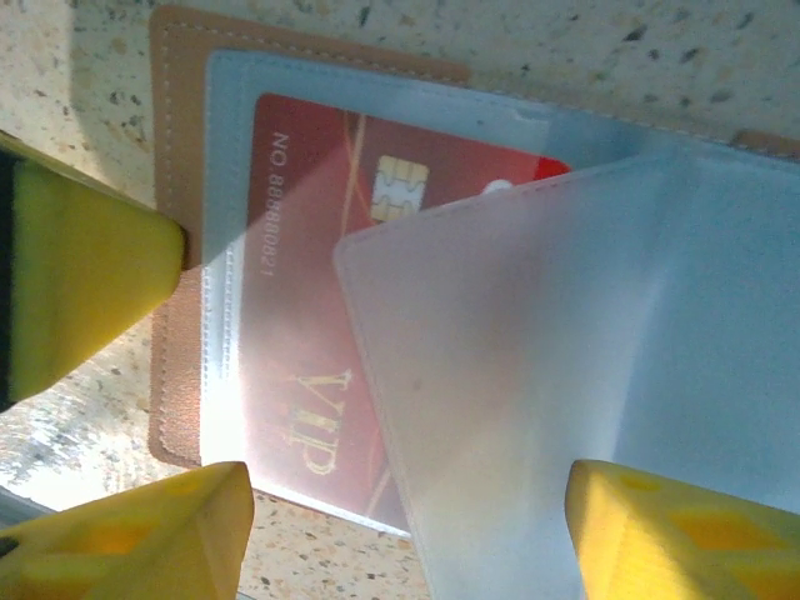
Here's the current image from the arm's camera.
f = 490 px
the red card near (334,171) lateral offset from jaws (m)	left 0.013
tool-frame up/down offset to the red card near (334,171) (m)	up 0.055
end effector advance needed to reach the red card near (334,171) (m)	0.020
